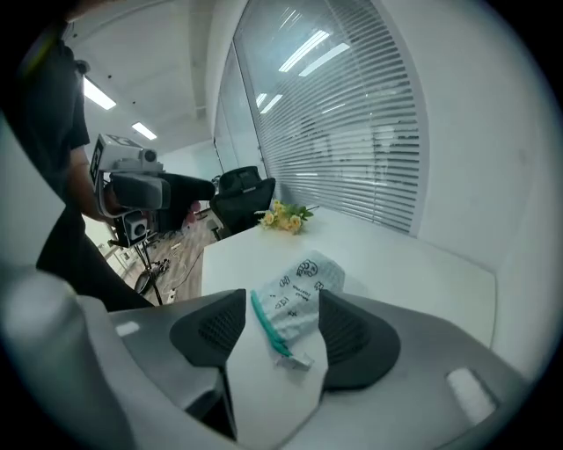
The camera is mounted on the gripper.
Let me know the depth of the surface at <261, 173>. Answer in inches. No need to be exact. -> 50in from the camera.
Say the depth of the surface at <191, 206>. Answer in inches. No need to be exact. -> About 6in from the camera.
What's the camera depth reading for the surface at <256, 206> in inches? No need to be exact. -> It's about 42in away.
Is the surface at <310, 133> farther from the camera than the surface at <384, 118>, or is it the other way around? -> The surface at <310, 133> is more distant.
what is distance of the surface at <254, 204> to the camera
Answer in inches. No need to be exact. -> Roughly 41in from the viewpoint.
Compute the depth of the surface at <197, 145> in camera coordinates. Answer in inches. No need to be exact. -> 164in.
Give an estimate of the distance between the surface at <254, 204> and the surface at <261, 173>. Answer in inches. No need to be exact. -> They're about 17in apart.
Roughly how far is the surface at <384, 118> from the surface at <191, 206> in the actual scene in inches? No need to be exact. -> It's about 22in.
